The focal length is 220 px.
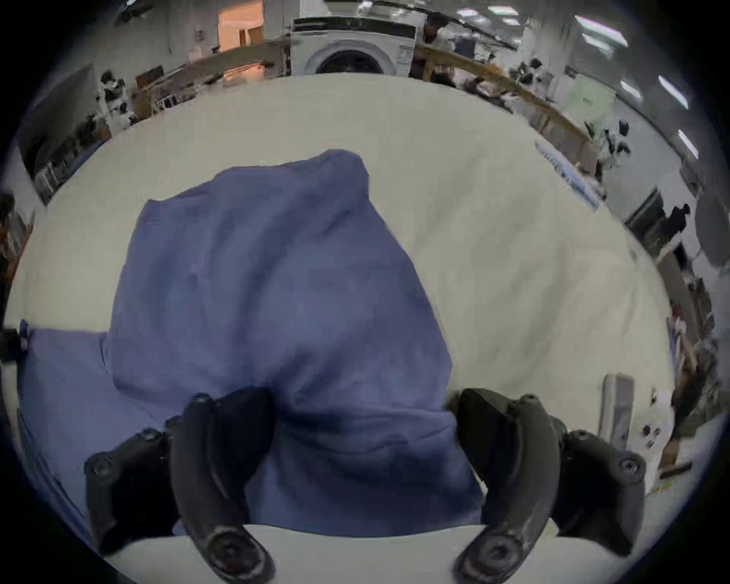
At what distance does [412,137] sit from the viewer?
183mm

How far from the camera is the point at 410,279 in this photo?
4.89 inches

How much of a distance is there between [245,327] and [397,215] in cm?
14.3

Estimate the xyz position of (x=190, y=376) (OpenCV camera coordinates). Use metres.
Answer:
(-0.160, 0.077, 0.146)

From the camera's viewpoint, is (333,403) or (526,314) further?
(333,403)

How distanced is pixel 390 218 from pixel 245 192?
113mm

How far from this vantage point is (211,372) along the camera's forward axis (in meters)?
0.150

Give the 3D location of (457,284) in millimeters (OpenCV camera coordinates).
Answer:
(53, -5, 117)

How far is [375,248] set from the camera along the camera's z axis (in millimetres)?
126

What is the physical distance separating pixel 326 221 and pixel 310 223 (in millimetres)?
11

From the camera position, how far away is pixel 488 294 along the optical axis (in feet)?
0.379

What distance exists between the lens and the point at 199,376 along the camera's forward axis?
14.8 centimetres

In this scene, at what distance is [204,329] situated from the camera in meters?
0.152

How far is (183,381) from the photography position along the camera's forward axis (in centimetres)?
14.4

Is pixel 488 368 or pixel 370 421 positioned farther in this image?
pixel 370 421

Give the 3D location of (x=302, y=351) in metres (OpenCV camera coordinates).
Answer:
(-0.048, 0.045, 0.156)

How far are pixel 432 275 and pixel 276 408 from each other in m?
0.158

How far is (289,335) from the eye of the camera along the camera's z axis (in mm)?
157

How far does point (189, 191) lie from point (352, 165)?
0.446 ft

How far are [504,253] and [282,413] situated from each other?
211 mm

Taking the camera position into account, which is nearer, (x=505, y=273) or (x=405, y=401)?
(x=505, y=273)
